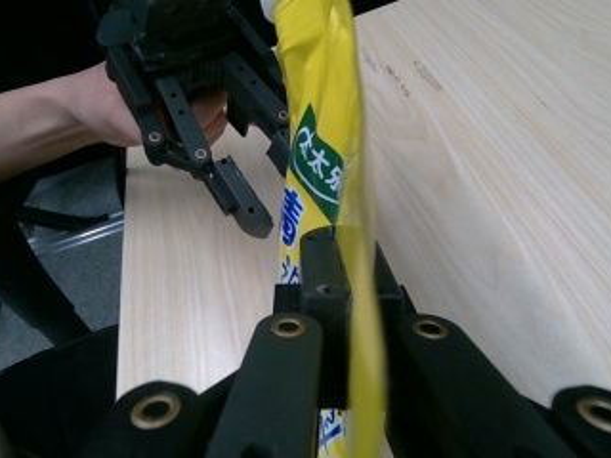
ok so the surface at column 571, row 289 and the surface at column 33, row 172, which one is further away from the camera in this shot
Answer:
the surface at column 33, row 172
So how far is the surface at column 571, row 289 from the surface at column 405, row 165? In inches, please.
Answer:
~5.3 inches
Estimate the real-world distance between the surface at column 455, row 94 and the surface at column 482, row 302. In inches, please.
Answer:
~7.4 inches
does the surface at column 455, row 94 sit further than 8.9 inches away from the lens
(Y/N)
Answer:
Y
